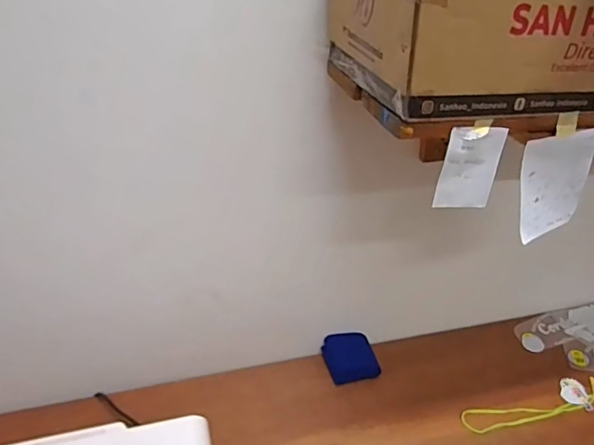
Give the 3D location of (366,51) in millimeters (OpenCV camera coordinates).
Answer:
(92, -210, 677)

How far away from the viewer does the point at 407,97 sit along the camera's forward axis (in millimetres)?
573

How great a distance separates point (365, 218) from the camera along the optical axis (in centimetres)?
110.3

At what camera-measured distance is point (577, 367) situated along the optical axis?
3.683ft

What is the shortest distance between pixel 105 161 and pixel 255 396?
1.782 feet

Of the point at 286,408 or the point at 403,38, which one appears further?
the point at 286,408

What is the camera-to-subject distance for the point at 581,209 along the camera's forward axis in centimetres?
122.8

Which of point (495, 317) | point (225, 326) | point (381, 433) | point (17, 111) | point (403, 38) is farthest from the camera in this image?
point (495, 317)

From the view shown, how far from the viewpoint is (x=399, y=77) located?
22.91 inches

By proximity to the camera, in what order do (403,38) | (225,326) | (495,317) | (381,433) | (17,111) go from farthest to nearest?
(495,317), (225,326), (381,433), (17,111), (403,38)

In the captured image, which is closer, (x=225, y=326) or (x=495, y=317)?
(x=225, y=326)

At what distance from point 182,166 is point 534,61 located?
667mm

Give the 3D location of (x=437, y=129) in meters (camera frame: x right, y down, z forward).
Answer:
(0.166, -0.106, 0.605)

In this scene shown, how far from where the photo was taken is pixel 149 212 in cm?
105.0

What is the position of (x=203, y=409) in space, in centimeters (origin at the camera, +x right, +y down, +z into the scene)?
(-18.7, 38.7, 106.3)

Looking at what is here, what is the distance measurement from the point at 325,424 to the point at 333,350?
0.181 m

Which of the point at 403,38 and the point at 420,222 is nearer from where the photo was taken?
the point at 403,38

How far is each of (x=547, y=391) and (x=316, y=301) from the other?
0.568m

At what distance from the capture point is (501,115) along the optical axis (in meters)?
0.610

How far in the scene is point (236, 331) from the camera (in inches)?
45.00

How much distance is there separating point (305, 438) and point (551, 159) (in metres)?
0.698

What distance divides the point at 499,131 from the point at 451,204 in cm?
10.4

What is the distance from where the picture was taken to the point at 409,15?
0.550 meters
